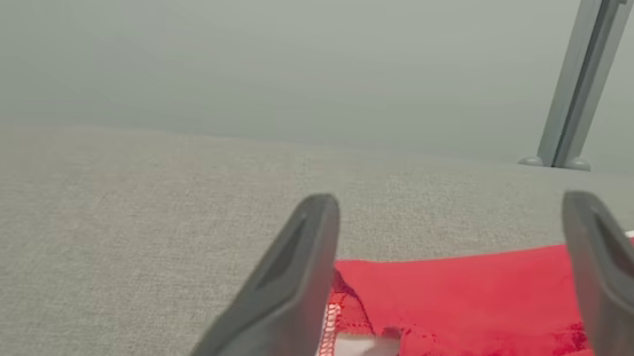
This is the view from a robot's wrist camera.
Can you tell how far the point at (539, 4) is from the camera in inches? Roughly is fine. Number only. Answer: 25
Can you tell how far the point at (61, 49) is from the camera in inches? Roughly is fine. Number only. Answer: 27
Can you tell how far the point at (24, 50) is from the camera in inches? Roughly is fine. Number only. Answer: 27
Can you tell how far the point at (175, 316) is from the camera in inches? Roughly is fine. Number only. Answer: 11
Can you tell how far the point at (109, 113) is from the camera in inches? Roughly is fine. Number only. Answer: 29
